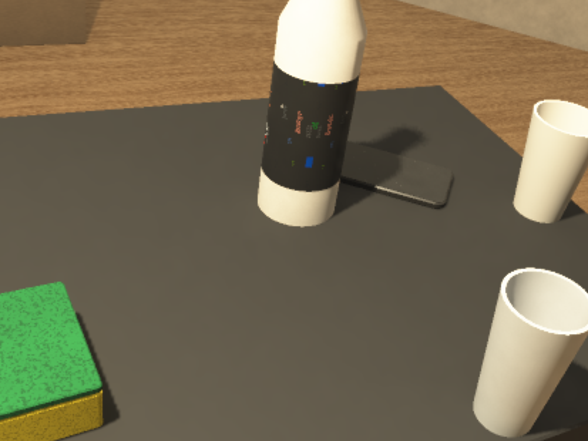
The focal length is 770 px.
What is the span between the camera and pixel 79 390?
1.618 ft

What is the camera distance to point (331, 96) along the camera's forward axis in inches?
25.52

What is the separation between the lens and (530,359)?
49.5 centimetres

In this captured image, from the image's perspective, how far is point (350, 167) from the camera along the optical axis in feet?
2.656

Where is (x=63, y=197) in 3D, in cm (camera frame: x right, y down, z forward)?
(-20.8, -2.2, 72.0)

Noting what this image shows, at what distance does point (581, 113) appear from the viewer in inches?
30.14

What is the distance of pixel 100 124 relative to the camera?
0.832 m

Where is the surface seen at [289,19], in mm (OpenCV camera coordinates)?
(-3, -165, 628)

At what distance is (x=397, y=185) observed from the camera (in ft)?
2.597

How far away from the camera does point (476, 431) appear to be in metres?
0.550

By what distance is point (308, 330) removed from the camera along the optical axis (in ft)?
2.018
